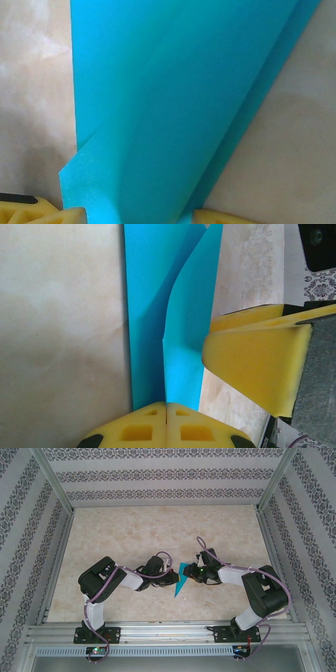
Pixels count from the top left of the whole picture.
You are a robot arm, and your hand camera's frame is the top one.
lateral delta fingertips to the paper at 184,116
Close to 1.1 centimetres to the right.
